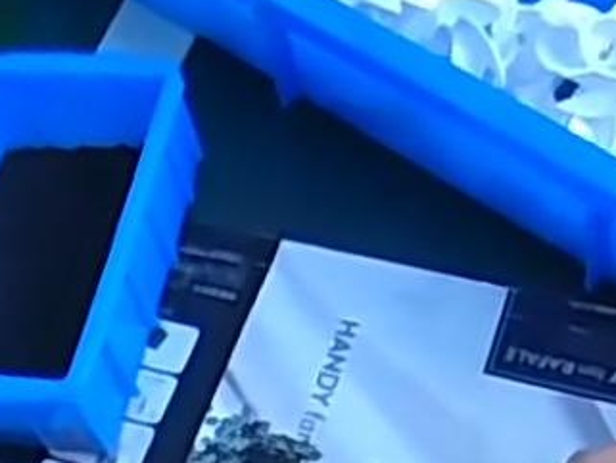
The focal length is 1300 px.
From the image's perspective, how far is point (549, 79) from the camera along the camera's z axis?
477 mm

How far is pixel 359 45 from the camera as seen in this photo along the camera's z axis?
0.449 metres

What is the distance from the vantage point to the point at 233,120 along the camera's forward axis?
0.533 metres

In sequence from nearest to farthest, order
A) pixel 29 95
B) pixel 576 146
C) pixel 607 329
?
1. pixel 576 146
2. pixel 607 329
3. pixel 29 95

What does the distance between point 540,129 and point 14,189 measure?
0.223 m

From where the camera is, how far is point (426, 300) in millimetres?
476

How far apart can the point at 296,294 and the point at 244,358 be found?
0.106 feet

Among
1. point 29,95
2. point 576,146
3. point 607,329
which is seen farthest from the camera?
point 29,95

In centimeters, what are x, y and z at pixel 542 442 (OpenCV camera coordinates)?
(8.0, 7.2, 43.6)

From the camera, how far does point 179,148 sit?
0.493m

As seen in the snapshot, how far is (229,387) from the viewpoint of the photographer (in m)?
0.464

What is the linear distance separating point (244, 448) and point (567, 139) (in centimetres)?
15.2

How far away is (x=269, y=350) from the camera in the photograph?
1.548ft

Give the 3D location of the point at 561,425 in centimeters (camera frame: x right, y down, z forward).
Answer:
(8.7, 6.7, 44.1)

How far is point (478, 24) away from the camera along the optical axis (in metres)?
0.478

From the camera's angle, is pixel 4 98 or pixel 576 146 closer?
pixel 576 146

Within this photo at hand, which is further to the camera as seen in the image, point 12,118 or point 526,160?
point 12,118

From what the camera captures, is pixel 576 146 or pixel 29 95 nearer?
pixel 576 146

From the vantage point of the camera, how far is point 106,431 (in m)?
0.452

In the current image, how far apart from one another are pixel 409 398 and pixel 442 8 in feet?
0.480

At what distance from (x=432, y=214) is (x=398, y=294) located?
36mm

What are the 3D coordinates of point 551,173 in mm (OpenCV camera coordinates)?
(79, -19, 419)

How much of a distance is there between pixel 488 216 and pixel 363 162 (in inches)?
2.29
